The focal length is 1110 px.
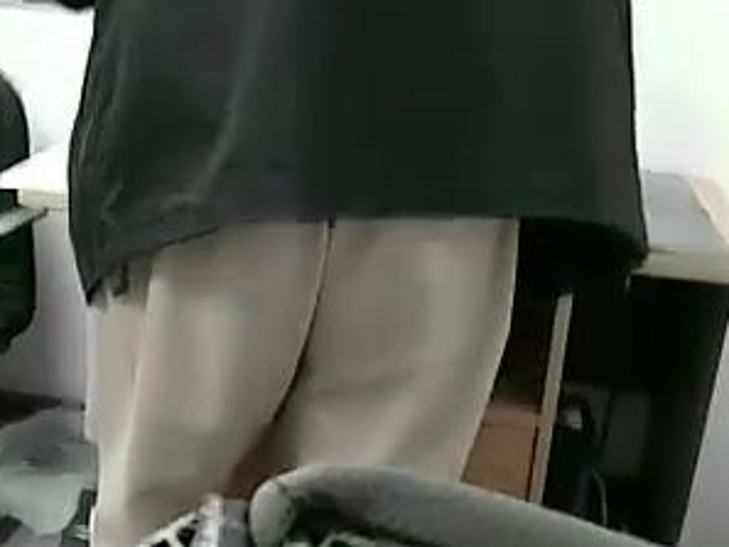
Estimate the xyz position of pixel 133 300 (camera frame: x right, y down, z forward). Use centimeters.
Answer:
(-15.7, 1.8, 75.3)

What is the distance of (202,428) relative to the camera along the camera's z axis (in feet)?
2.491

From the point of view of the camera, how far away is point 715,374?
1470 millimetres

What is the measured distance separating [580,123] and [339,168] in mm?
158

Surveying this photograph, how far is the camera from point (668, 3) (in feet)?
4.804

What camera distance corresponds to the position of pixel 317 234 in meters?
0.732

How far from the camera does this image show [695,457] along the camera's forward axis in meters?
1.501

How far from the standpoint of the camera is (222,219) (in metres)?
0.680

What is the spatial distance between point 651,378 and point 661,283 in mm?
137

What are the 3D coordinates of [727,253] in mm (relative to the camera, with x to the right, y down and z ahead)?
(432, -22, 1361)

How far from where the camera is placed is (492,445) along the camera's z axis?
1.120m

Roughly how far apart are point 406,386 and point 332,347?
0.059m

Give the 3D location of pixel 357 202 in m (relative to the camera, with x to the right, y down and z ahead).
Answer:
(-0.005, -0.044, 0.694)

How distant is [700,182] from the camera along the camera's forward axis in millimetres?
1497

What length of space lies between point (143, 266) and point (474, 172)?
0.738 feet

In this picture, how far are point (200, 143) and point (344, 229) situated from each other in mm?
115

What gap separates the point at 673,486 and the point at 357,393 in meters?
0.885

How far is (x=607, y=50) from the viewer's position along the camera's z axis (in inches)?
28.48
